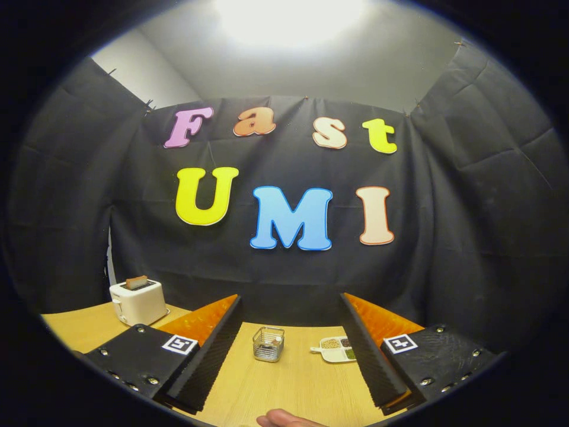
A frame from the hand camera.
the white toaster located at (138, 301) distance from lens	0.430 m.
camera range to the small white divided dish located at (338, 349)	0.433 m.
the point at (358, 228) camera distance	0.776 m.
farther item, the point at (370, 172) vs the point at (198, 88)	The point at (198, 88).
